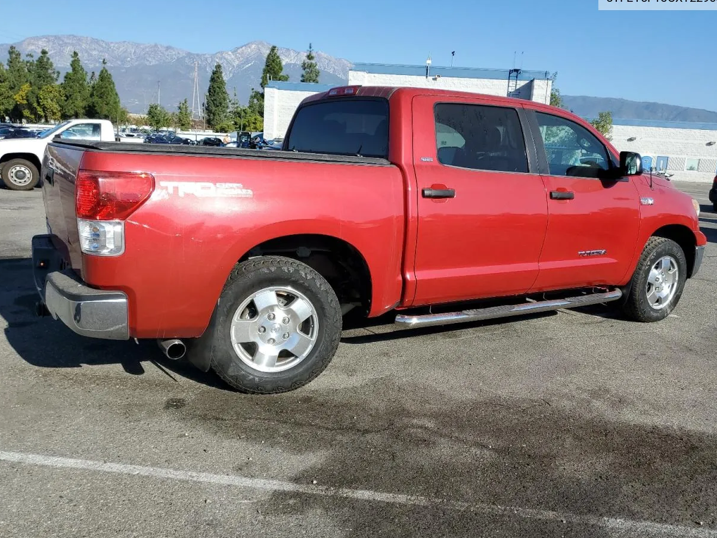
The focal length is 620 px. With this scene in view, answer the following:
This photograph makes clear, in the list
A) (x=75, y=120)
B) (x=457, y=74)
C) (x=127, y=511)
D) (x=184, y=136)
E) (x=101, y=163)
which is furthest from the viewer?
(x=184, y=136)

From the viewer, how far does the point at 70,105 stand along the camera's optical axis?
6406 cm

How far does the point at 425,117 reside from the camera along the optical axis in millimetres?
4328

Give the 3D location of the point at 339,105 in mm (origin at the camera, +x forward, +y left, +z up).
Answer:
(4985, 153, 1317)

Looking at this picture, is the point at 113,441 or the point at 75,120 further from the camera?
the point at 75,120

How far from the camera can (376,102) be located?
14.8ft

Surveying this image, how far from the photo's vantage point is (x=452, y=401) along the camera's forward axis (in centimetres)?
399

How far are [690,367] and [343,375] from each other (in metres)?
2.74

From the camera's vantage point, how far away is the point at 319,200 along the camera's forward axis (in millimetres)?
3747

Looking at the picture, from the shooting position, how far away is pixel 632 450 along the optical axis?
3464 millimetres

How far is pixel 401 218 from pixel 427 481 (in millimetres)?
1727

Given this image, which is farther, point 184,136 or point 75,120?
point 184,136

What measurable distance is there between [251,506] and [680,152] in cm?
6030

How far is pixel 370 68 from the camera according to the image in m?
51.0

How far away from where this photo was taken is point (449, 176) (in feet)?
14.2

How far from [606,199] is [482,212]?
4.74 feet

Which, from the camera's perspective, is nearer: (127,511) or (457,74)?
(127,511)

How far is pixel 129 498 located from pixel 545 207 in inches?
139

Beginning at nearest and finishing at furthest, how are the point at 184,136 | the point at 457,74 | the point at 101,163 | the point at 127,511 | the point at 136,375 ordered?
the point at 127,511 → the point at 101,163 → the point at 136,375 → the point at 457,74 → the point at 184,136

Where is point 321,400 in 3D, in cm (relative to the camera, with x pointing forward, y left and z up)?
(389, 23, -82)

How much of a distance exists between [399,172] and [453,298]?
1.06m

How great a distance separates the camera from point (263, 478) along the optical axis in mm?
2977

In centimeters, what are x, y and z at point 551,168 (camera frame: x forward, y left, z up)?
(495, -153, 80)
